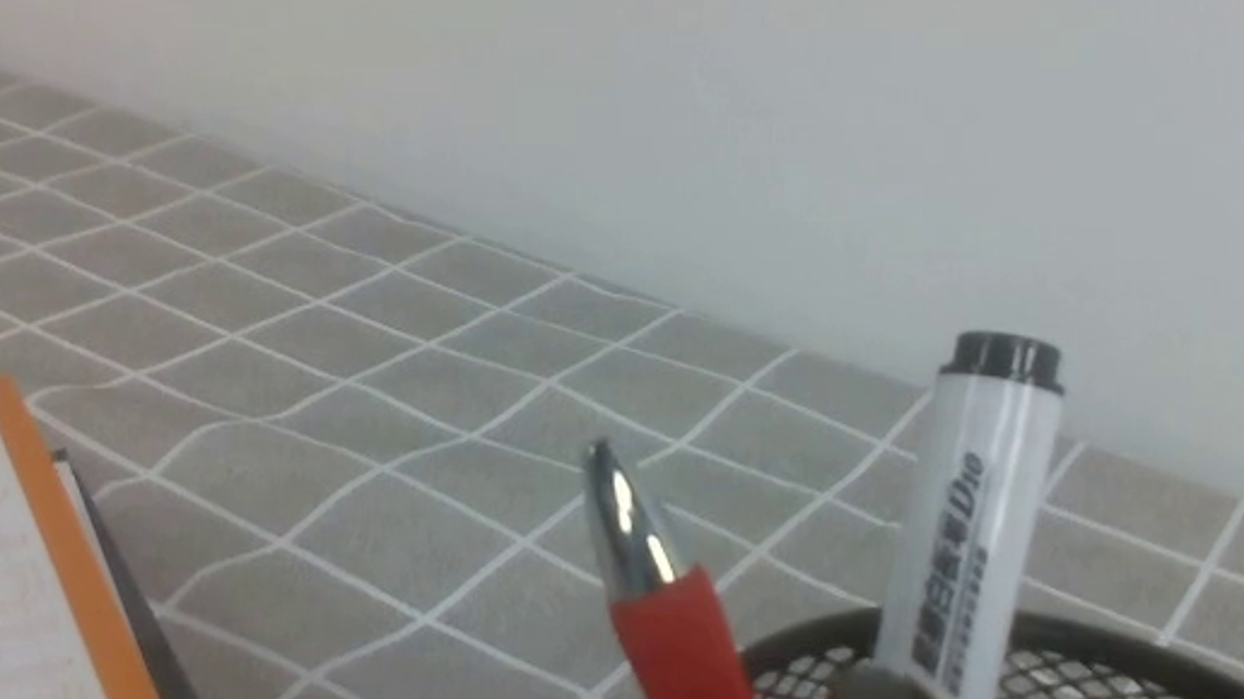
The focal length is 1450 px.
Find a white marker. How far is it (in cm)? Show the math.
Position in the image: (965, 548)
Endpoints: (898, 549), (1021, 576)
Span in pixels = √((1021 - 898)² + (576 - 549)²) = 126 px
Physical span ≈ 1.5 cm
Distance from the camera = focal length · physical span / span in pixels = 1450 · 1.5 / 126 = 17.3 cm
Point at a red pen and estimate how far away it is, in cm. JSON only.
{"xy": [700, 685], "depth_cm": 15.7}
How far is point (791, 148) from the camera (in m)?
0.478
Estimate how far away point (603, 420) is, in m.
0.441
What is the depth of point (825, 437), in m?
0.445
